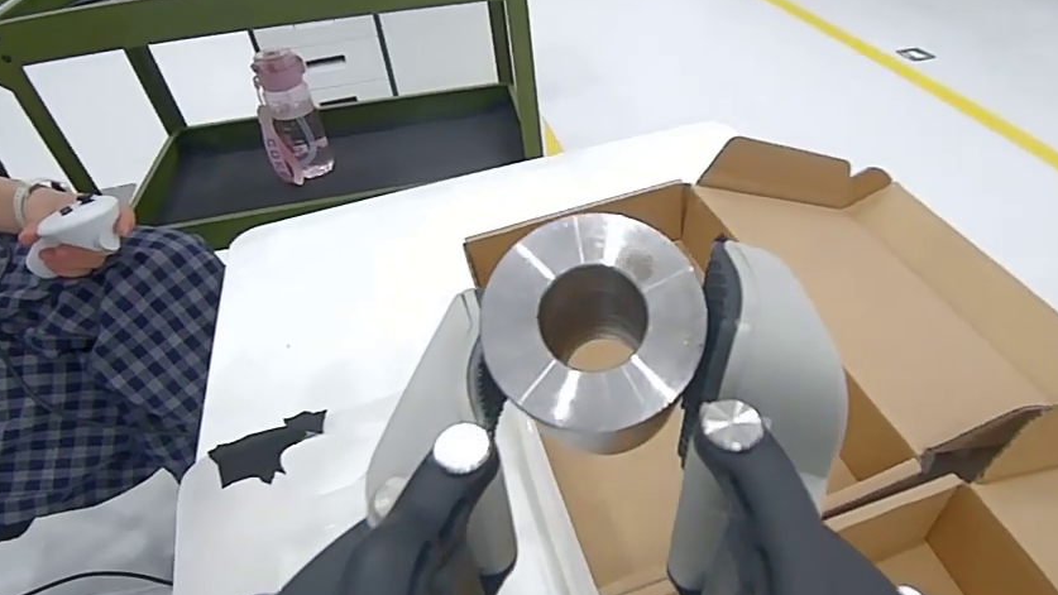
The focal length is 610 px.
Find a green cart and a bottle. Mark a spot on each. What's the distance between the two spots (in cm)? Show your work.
Green cart: at (214, 186), depth ~ 102.6 cm
Bottle: at (292, 125), depth ~ 100.4 cm
Offset in the image plane ~ 17.8 cm
Depth offset = 102.6 - 100.4 = 2.2 cm
Total distance = sqrt(offset in the image plane**2 + depth offset**2) = sqrt(17.8**2 + 2.2**2) = 17.9 cm
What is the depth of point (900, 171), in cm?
169.1
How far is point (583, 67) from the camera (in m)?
2.244
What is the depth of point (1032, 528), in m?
0.312
